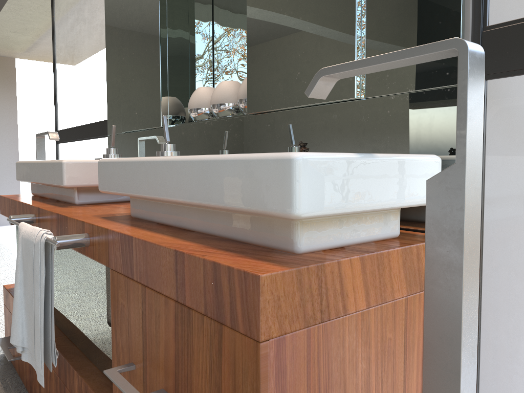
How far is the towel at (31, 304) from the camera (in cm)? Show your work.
Endpoints: (33, 226), (38, 383)
True size ≈ 40.6 cm
Apparent size = √((38 - 33)² + (383 - 226)²) = 157 px
Focal length ≈ 450 px
Distance = focal length × true size / apparent size = 450 × 40.6 / 157 = 116.4 cm
